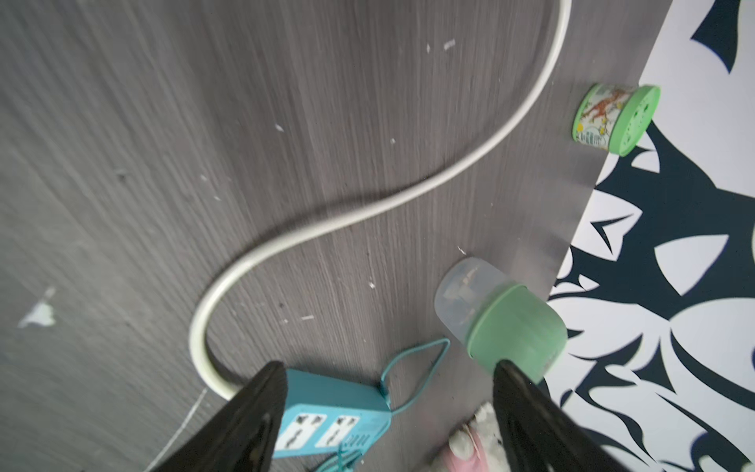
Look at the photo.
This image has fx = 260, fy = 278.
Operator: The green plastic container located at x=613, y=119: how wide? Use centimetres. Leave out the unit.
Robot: 7.5
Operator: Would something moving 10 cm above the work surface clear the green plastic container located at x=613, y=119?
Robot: yes
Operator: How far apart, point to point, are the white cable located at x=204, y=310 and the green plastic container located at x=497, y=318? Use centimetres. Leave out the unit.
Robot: 22.5
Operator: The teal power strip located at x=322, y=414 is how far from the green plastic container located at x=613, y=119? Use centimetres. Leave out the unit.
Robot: 38.5
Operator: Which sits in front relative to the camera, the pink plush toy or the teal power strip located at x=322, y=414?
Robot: teal power strip
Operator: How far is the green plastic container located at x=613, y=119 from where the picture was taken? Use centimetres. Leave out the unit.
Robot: 27.5
